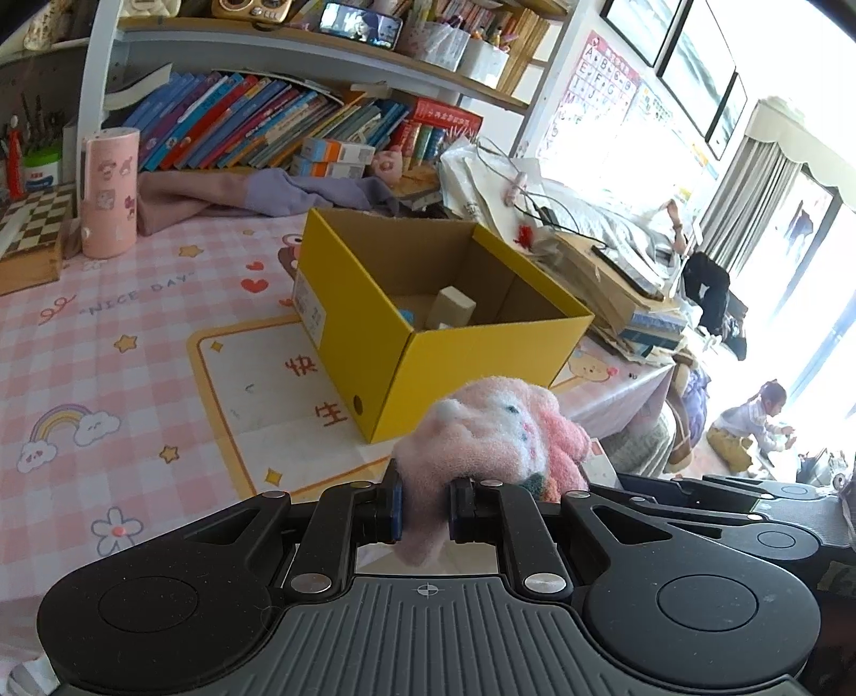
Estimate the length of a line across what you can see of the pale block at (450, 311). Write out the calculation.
Actual size ≈ 4.6 cm
Edge pixels: (433, 304), (469, 320)
Apparent size = √((469 - 433)² + (320 - 304)²) = 39 px
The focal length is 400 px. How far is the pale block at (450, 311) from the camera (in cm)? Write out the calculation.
Depth = focal length · actual size / apparent size = 400 · 4.6 / 39 = 47.2 cm
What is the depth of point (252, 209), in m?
0.555
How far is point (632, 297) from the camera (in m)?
0.570
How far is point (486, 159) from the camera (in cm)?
76.8
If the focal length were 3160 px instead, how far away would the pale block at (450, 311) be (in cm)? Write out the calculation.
Depth = focal length · actual size / apparent size = 3160 · 4.6 / 39 = 372.7 cm
